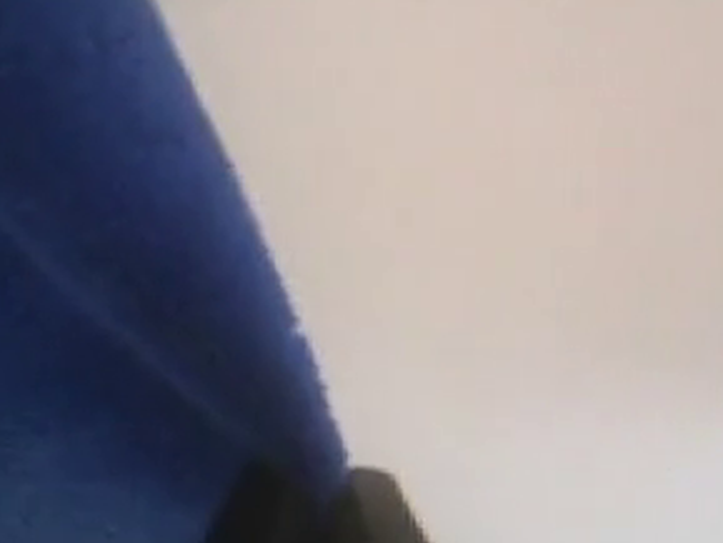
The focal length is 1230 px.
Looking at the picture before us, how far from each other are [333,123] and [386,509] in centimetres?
20.8

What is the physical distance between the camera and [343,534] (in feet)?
0.33

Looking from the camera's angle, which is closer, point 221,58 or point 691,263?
point 221,58

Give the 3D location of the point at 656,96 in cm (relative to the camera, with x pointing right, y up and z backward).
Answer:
(9.3, 5.6, -39.4)

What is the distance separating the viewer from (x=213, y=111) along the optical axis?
28.2 centimetres

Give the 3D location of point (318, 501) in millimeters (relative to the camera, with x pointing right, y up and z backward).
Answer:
(-4, -20, -107)

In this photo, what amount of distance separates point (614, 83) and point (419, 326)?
10.9 cm

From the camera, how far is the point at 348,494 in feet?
0.36

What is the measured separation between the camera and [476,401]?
0.34 m

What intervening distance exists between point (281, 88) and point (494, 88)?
7.5cm

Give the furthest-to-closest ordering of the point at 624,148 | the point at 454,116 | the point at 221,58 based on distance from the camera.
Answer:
the point at 624,148 → the point at 454,116 → the point at 221,58

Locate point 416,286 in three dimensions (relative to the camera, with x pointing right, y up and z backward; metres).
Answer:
(0.014, -0.004, -0.326)

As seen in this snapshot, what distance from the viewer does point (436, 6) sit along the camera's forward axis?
33.0 centimetres

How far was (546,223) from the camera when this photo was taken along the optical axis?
36.0 centimetres

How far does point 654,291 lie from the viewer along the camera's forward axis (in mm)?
394

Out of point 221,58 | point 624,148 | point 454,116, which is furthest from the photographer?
point 624,148

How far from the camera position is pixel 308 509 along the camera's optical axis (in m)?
0.10

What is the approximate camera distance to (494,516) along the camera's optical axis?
1.132ft

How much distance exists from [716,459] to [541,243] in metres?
0.11

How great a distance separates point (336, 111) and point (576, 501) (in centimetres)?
14.2

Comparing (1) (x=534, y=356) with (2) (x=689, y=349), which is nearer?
(1) (x=534, y=356)

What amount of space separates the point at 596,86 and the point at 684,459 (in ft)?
0.41

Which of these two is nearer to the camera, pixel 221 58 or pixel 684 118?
pixel 221 58
